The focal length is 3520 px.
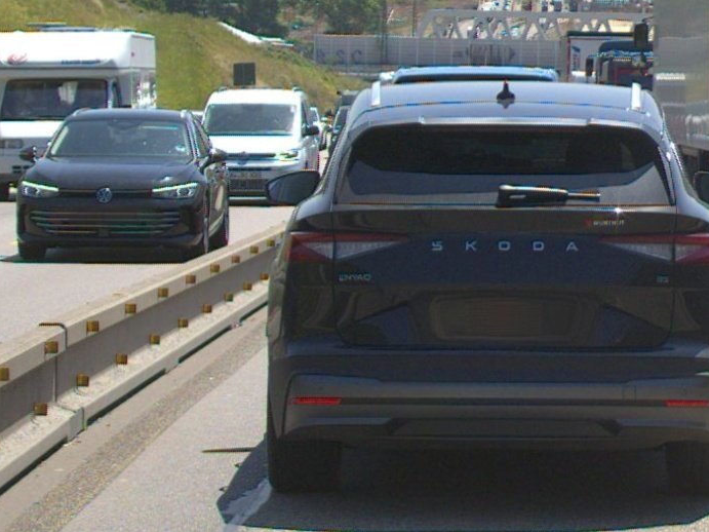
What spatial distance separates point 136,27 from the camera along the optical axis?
198ft

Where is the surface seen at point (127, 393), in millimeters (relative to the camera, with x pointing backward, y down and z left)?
(-16831, 603, 1076)

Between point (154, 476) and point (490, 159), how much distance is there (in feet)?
8.05

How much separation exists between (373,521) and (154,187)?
71.1 ft

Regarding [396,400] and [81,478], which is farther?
[81,478]

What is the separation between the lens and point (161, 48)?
5864cm

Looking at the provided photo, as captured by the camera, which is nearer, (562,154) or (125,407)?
(562,154)

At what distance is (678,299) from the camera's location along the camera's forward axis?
1245 cm

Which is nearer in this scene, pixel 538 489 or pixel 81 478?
pixel 538 489

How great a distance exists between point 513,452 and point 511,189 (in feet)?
3.07

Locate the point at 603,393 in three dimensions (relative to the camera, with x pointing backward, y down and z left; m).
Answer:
(-12.31, 0.45, -0.87)

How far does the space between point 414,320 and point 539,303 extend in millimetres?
461

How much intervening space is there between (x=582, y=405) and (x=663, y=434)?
1.06 ft

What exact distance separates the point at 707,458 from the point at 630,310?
0.76 m

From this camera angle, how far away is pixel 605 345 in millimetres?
12461

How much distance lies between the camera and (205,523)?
1285cm

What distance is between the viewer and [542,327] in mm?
12492

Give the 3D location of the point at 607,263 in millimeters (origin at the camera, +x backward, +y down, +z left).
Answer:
(-12489, -10, -900)

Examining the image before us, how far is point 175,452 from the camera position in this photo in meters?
15.4

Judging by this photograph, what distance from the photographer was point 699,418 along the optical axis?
1250 cm

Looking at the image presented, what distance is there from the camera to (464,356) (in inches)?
493

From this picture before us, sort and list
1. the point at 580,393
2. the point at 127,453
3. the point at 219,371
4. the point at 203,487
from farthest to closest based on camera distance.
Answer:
1. the point at 219,371
2. the point at 127,453
3. the point at 203,487
4. the point at 580,393

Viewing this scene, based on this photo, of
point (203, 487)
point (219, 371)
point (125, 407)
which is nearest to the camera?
point (203, 487)
